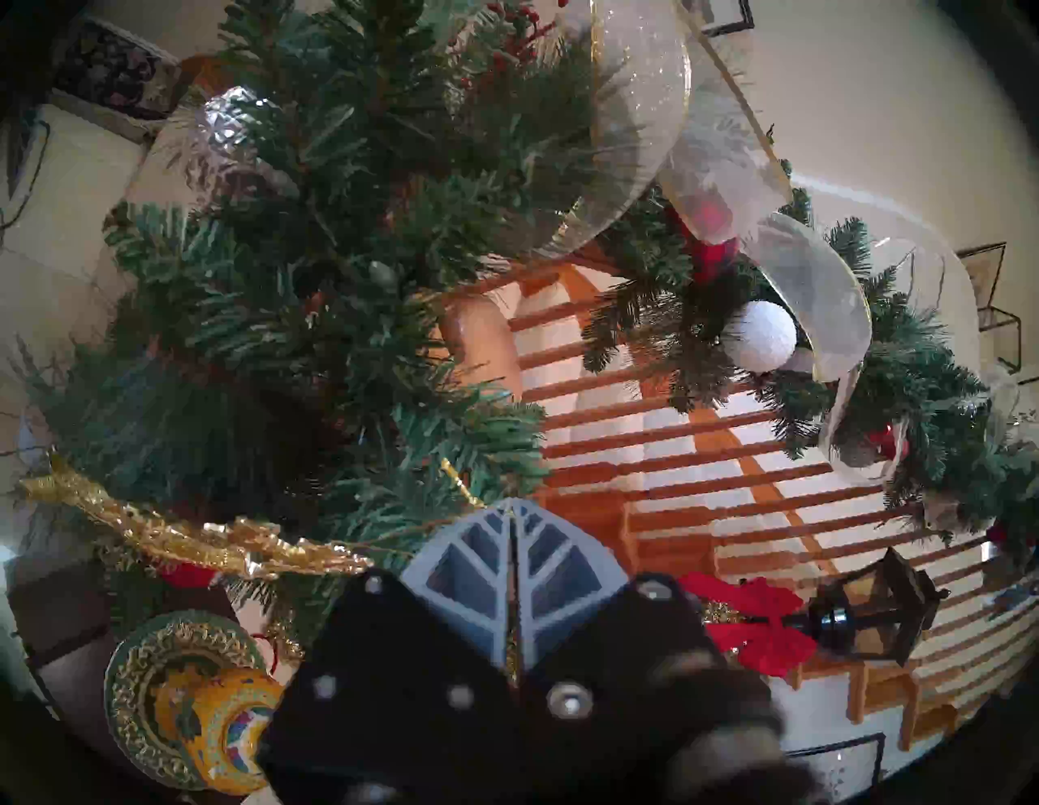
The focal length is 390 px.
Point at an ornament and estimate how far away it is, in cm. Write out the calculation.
Location: (759, 336)
Endpoints: (736, 313), (785, 362)
Apparent size = √((785 − 736)² + (362 − 313)²) = 69 px
Real size ≈ 6.5 cm
Depth = focal length × real size / apparent size = 390 × 6.5 / 69 = 36.7 cm
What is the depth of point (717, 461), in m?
0.803
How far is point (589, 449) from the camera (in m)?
0.857
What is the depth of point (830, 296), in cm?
27.5
